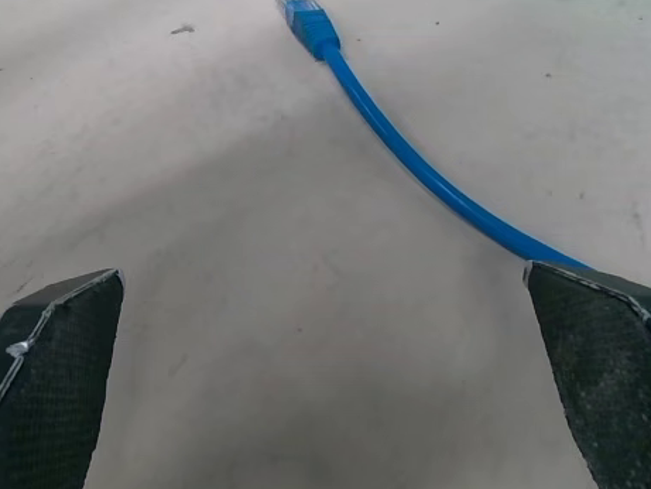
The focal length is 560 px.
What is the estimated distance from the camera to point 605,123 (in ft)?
0.479

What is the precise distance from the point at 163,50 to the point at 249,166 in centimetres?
6.7

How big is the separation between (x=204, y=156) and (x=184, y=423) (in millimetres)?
76

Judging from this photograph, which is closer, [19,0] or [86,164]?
[86,164]

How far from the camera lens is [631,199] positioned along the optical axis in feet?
0.432

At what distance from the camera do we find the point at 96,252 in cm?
13.2

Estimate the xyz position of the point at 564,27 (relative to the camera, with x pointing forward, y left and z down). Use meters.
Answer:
(0.171, -0.072, -0.065)

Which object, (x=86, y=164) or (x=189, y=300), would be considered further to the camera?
(x=86, y=164)

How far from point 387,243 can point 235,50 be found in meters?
0.093

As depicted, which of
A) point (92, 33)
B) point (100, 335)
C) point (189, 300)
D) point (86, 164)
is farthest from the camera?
point (92, 33)

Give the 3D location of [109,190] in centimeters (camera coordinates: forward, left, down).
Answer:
(14.5, 5.8, -1.5)

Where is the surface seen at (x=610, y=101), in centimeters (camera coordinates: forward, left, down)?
(15.1, -7.4, -3.8)

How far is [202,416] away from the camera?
0.340 ft

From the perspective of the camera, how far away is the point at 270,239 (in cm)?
13.1

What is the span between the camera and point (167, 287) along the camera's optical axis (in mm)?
124

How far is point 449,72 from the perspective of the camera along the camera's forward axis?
0.163 m

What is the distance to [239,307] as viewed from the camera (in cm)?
12.0

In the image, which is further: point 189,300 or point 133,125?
point 133,125

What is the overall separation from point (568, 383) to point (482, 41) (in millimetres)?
116

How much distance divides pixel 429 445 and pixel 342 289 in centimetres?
3.7

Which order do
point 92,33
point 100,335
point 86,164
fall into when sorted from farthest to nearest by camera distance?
point 92,33 > point 86,164 > point 100,335

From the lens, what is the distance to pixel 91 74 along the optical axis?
0.177 meters

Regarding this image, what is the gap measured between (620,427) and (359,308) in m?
0.054
